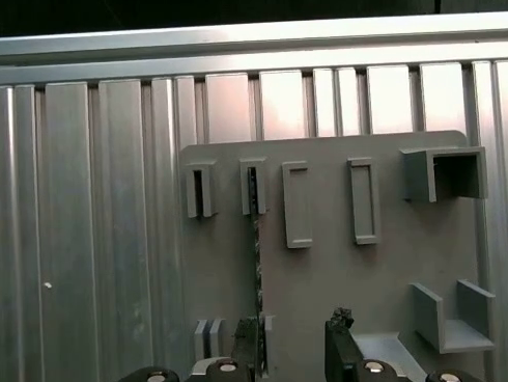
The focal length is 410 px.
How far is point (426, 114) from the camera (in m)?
0.302
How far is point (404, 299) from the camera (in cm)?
29.1
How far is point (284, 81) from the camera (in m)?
0.303
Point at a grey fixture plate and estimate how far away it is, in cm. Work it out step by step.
Pixel: (423, 242)
Opposite edges: (185, 277), (476, 261)
Size in the image = √((476 - 185)² + (277 - 261)²) = 291 px
True size ≈ 20.9 cm
Distance from the camera = focal length · true size / size in the image = 410 · 20.9 / 291 = 29.4 cm
